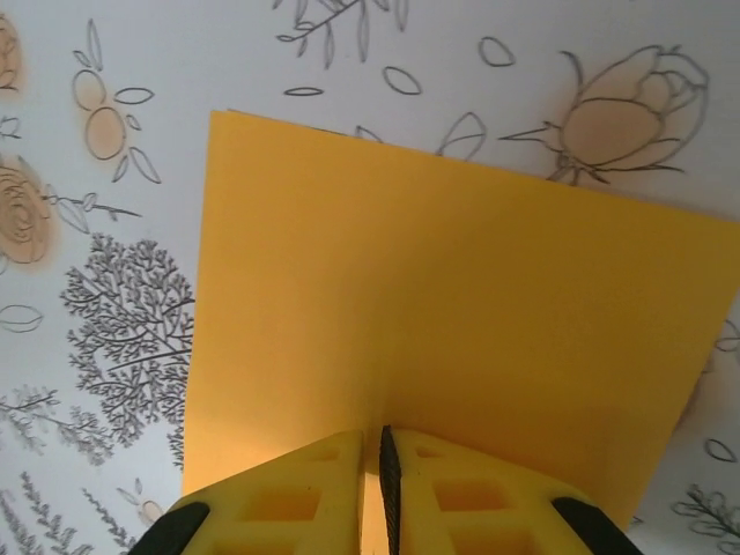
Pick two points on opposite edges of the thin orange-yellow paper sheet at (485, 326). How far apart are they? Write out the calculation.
Real size ~ 9.7 cm
Endpoints: (198, 301), (710, 347)
Apparent size = sqrt((710 - 198)**2 + (347 - 301)**2) = 514 px
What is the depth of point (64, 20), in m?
0.100
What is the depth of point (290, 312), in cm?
9.3
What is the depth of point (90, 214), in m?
0.110
